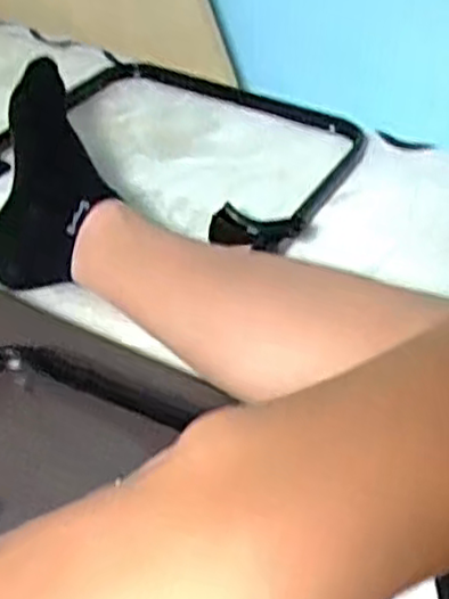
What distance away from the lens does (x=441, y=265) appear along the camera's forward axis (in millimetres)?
632

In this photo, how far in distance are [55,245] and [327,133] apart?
0.283m

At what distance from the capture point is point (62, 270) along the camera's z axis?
0.650 meters

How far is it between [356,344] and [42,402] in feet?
0.689

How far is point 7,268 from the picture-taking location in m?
0.653

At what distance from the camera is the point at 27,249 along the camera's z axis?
662 mm

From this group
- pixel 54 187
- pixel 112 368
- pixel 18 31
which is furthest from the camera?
pixel 18 31

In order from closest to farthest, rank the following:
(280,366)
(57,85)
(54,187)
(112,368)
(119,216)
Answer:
(280,366), (112,368), (119,216), (54,187), (57,85)

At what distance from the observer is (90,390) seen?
52.6 cm

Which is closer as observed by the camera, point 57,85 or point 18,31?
point 57,85

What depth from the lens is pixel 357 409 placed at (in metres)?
0.159

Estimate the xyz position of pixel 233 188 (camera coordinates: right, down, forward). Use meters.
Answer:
(0.008, -0.095, 0.697)

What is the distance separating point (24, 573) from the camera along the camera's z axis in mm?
142

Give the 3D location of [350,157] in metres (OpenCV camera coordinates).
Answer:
(0.114, -0.127, 0.734)

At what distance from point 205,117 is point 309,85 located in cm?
11.4

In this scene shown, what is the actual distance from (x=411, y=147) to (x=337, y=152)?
0.231 ft

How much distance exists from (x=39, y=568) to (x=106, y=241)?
467 mm

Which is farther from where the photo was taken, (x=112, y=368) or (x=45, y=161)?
(x=45, y=161)

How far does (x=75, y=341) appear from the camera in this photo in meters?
0.571

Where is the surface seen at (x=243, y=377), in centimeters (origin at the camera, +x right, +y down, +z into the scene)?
(1.2, 4.9, 49.3)

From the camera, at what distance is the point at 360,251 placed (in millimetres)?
641

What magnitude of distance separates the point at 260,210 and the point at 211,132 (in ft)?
0.423

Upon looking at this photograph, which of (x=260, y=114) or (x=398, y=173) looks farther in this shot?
(x=260, y=114)
